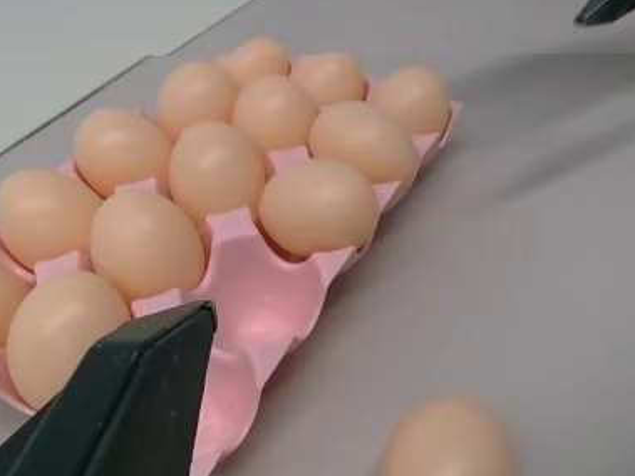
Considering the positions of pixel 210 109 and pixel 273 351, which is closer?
pixel 273 351

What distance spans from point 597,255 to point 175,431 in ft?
0.786

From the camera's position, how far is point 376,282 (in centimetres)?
27.4

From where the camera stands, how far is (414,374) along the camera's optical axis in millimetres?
235

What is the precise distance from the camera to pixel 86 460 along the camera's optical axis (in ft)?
0.203

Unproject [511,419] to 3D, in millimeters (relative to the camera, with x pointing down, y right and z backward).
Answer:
(62, 66, -217)

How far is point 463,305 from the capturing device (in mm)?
260

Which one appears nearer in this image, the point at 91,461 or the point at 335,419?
the point at 91,461

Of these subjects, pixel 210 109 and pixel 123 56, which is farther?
pixel 123 56

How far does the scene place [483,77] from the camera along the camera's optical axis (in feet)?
1.280

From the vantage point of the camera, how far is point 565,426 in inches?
8.37

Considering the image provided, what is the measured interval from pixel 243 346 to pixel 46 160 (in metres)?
0.174

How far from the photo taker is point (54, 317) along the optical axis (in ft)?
0.699

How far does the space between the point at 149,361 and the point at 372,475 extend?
0.147 m

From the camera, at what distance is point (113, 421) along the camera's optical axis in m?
0.066

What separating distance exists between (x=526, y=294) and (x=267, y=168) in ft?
0.394

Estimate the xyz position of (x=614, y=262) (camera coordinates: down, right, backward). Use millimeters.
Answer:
(10, 127, -274)

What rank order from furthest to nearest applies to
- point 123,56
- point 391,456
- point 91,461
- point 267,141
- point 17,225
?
point 123,56
point 267,141
point 17,225
point 391,456
point 91,461

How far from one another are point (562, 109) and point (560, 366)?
0.183 metres

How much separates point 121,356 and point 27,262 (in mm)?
198

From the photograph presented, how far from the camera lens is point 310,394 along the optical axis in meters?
0.231

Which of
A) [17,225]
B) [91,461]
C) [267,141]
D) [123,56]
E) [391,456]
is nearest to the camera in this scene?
[91,461]

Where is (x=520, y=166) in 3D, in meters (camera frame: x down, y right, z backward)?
(-0.036, 0.102, -0.327)
